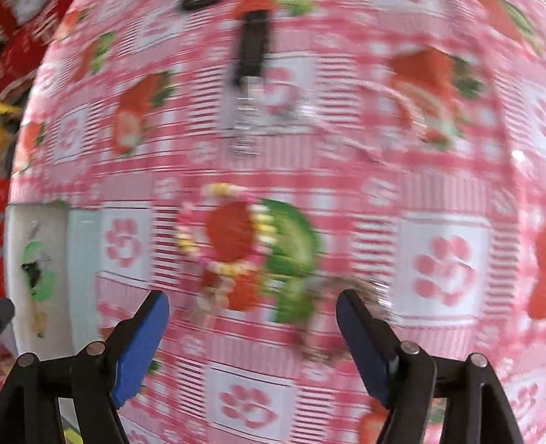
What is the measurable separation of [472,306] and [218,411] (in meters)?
0.214

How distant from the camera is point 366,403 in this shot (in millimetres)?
152

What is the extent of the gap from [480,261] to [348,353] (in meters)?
0.110

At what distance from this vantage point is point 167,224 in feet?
0.654

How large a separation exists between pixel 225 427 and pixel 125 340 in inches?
6.97

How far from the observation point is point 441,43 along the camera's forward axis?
0.483ft

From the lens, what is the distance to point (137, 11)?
9.38 inches

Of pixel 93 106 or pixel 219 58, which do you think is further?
pixel 93 106

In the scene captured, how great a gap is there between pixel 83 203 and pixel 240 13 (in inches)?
9.91

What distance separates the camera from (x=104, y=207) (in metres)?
0.221

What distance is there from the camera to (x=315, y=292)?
0.550ft

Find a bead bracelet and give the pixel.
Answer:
[224, 233]

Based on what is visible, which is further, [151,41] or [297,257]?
[151,41]

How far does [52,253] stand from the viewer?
0.237 metres

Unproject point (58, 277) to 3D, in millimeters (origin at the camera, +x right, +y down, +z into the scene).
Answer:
(-247, 64, 231)

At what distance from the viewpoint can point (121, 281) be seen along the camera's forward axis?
0.690ft

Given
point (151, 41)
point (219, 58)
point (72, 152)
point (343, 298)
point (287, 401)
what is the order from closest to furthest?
point (343, 298) → point (287, 401) → point (219, 58) → point (151, 41) → point (72, 152)

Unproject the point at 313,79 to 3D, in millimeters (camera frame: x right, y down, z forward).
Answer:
(31, -105, 175)
